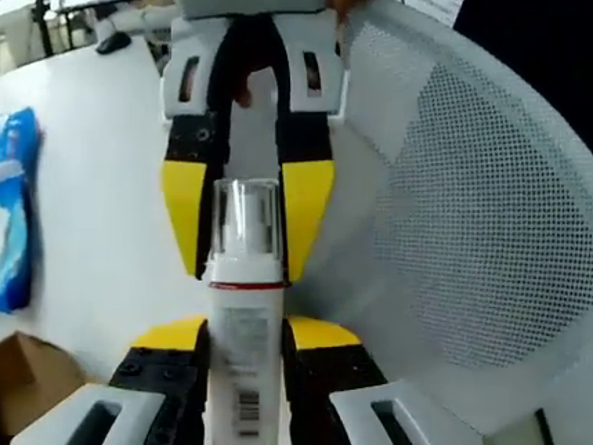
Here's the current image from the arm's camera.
Find the depth of point column 39, row 170.
(a) 47.1 cm
(b) 28.0 cm
(c) 10.0 cm
(d) 16.7 cm
b
What distance separates point column 290, row 237 from point column 322, row 71?
(a) 7.3 cm
(b) 21.9 cm
(c) 12.7 cm
(d) 4.2 cm
a
Work out how far point column 422, row 149 is from the camera's viewpoint.
(a) 90.9 cm
(b) 49.6 cm
(c) 27.0 cm
(d) 166.7 cm
c
hey which is further back, point column 264, row 406 or point column 55, row 187
(a) point column 264, row 406
(b) point column 55, row 187
b
Guess how far point column 322, row 71 is from the lens.
(a) 11.7 cm
(b) 47.8 cm
(c) 23.6 cm
(d) 5.8 cm
a
Range to point column 332, row 53?
(a) 11.8 cm
(b) 6.5 cm
a
